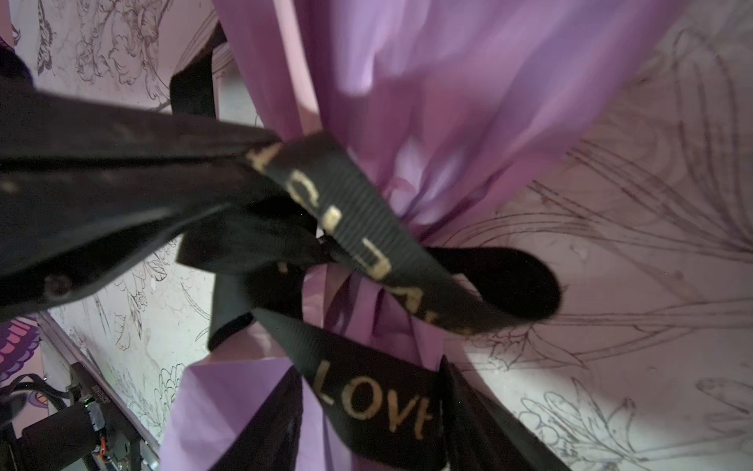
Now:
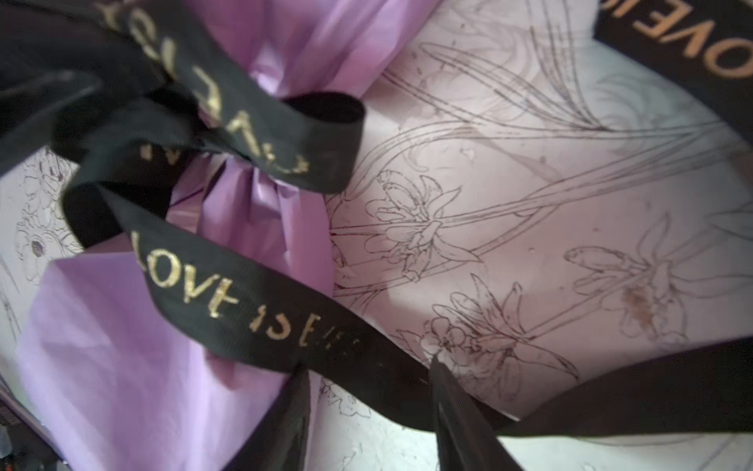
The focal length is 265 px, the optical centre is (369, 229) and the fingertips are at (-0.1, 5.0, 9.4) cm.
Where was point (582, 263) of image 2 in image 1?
[721, 397]
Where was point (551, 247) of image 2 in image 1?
[680, 372]
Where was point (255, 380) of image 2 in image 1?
out of view
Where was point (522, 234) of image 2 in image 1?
[641, 350]
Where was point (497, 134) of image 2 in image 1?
[619, 237]
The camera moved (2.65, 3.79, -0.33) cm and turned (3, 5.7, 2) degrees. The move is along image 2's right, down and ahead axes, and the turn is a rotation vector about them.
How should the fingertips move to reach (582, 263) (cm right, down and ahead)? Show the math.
Match in image 1: (721, 397)
Lens distortion: small
Corrected for the turn = (721, 397) rotated by (-3, -5.7, -2) degrees = (671, 385)
Shift in y = 385 − 263 = 122 px
Pixels from centre = 385 − 229 = 156 px
Depth = (focal length × move down − pixels from centre × move ahead) ÷ shift = (265 × 3.79 − 156 × (-0.33)) ÷ 122 = (1004.35 − (-51.48)) ÷ 122 = 1055.83 ÷ 122 = 8.7 cm
Right of the camera = (x − centre x) × depth ÷ focal length = (582 − 369) × 8.7 ÷ 265 = 7.0 cm
Down from the camera = (y − centre y) × depth ÷ focal length = (263 − 229) × 8.7 ÷ 265 = 1.1 cm
From the fingertips = (right, down, depth) − fingertips = (7.0, 1.1, 8.7) − (-0.1, 5.0, 9.4) = (7.1, -3.9, -0.7) cm
If I closed now, would that point be between the fingertips? no
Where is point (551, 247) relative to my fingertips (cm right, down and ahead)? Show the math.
Match in image 1: (680, 372)
Lens distortion: small
Corrected for the turn = (680, 372) rotated by (-3, -5.7, -2) degrees = (635, 365)
Shift in y = 365 − 247 = 118 px
Pixels from centre = 365 − 229 = 136 px
Depth = (focal length × move down − pixels from centre × move ahead) ÷ shift = (265 × 3.79 − 136 × (-0.33)) ÷ 118 = (1004.35 − (-44.88)) ÷ 118 = 1049.23 ÷ 118 = 8.9 cm
Right of the camera = (x − centre x) × depth ÷ focal length = (551 − 369) × 8.9 ÷ 265 = 6.1 cm
Down from the camera = (y − centre y) × depth ÷ focal length = (247 − 229) × 8.9 ÷ 265 = 0.6 cm
From the fingertips = (right, down, depth) − fingertips = (6.1, 0.6, 8.9) − (-0.1, 5.0, 9.4) = (6.2, -4.4, -0.5) cm
If I closed now, would that point be between the fingertips? no
